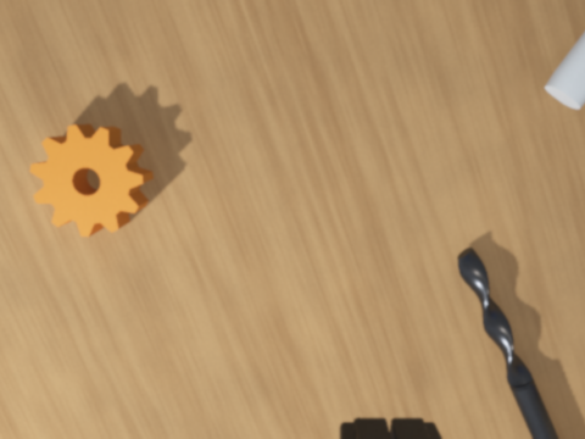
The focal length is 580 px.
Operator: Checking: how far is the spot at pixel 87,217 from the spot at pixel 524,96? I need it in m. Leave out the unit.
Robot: 0.167
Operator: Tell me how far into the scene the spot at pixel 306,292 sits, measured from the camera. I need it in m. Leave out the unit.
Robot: 0.229
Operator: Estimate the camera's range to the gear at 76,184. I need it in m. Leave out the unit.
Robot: 0.212
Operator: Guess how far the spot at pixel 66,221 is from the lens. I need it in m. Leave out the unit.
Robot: 0.212
